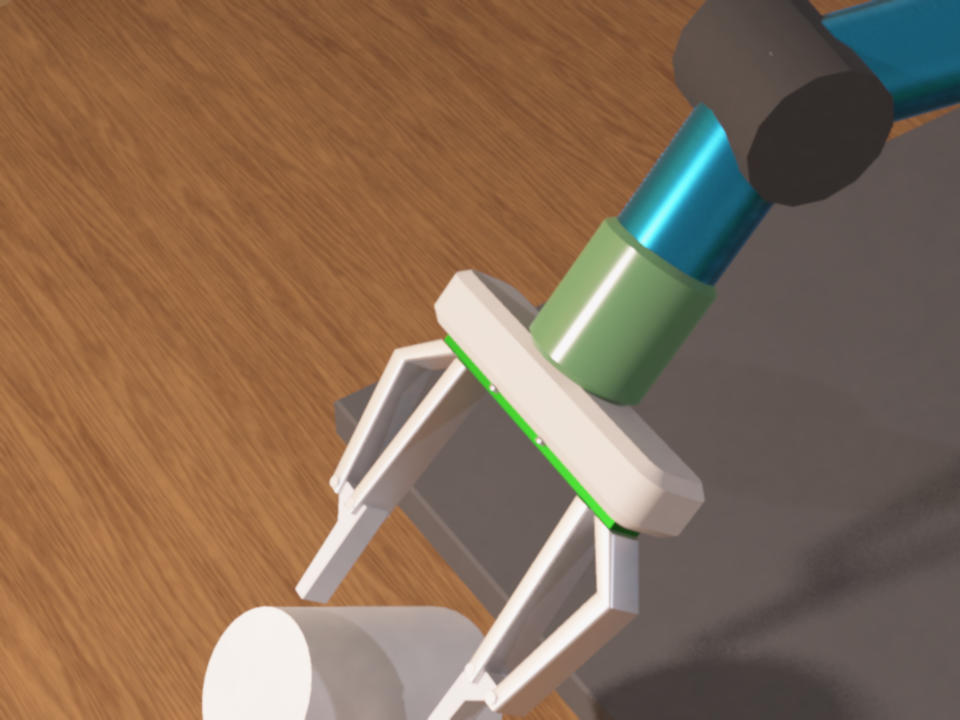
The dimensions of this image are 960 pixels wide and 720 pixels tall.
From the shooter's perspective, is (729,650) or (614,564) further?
(729,650)

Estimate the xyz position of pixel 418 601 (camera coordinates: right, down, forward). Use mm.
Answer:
(-72, 283, 1973)

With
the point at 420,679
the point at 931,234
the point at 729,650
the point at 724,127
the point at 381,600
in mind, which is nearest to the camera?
the point at 724,127

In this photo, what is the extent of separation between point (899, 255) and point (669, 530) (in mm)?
518

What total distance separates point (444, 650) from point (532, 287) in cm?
171.0

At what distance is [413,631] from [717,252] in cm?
19.6

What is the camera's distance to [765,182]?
0.582 m

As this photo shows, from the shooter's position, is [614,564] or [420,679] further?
[420,679]

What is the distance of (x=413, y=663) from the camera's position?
654 millimetres

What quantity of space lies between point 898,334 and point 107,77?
6.445ft

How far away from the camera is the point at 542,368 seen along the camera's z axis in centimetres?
61.7

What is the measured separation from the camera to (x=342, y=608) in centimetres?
66.7

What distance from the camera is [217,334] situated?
2292 mm

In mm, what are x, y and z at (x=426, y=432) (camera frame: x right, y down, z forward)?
(-21, 29, 671)

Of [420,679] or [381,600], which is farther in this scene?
[381,600]

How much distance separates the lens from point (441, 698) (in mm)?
656

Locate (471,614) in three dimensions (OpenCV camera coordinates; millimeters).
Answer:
(-10, 297, 1960)

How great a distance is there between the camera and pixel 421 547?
2.031 m

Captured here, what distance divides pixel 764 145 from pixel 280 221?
6.355ft

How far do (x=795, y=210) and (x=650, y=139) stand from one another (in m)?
1.544

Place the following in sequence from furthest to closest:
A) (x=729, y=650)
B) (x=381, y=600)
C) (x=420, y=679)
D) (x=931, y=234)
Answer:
(x=381, y=600), (x=931, y=234), (x=729, y=650), (x=420, y=679)

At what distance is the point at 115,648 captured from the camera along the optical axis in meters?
1.924

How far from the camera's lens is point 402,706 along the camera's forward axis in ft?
2.111
